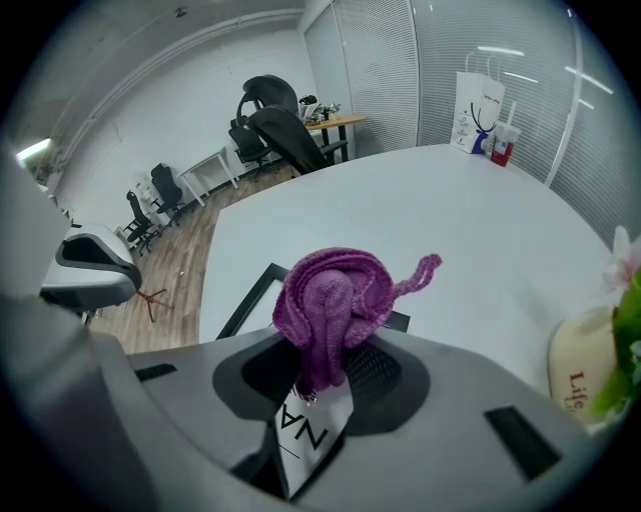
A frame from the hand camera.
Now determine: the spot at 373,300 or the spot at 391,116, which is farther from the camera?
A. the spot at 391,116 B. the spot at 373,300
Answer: A.
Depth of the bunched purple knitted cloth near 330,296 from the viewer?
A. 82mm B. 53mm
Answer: A.
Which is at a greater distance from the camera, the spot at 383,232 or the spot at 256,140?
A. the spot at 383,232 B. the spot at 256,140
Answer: B.
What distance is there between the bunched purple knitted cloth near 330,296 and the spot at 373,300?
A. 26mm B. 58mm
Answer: A.
